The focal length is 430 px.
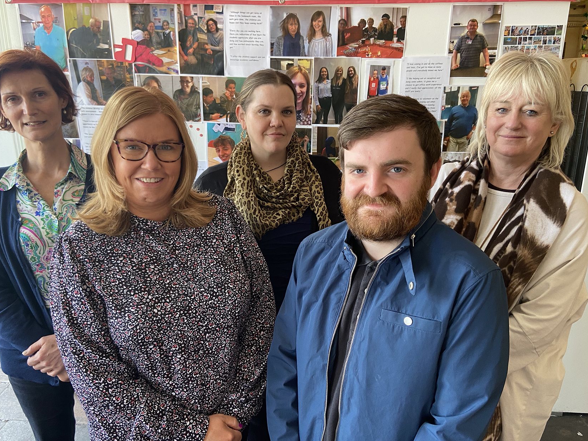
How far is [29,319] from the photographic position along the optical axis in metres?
1.51

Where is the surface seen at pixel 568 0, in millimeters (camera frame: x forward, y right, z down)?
(2143, 1369, -1098)

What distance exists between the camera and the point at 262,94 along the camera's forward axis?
1.76m

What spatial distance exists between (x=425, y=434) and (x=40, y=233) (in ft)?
4.42

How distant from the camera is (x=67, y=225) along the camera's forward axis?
4.90ft

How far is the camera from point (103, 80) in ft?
8.37

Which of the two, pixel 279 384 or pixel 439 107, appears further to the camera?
pixel 439 107

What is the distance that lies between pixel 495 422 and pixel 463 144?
155 centimetres

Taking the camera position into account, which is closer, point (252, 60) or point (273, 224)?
point (273, 224)

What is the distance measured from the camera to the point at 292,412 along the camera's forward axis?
1263mm

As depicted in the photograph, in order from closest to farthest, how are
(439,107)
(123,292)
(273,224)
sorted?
(123,292)
(273,224)
(439,107)

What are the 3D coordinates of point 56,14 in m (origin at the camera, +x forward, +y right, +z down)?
(2.47, -1.35, -1.17)

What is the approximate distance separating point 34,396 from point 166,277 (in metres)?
0.82

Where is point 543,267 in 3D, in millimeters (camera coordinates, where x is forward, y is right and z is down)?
(1371, 801, 150)

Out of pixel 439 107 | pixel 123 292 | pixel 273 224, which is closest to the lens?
pixel 123 292

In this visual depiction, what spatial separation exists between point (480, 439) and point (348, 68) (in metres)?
1.96

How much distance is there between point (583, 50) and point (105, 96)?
592 cm

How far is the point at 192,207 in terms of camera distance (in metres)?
1.39

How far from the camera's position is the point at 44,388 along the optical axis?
1.58 meters

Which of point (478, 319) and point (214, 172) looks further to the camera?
point (214, 172)

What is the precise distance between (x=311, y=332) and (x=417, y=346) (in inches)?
11.6

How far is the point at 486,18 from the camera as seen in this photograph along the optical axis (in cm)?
224

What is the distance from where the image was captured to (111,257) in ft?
4.06
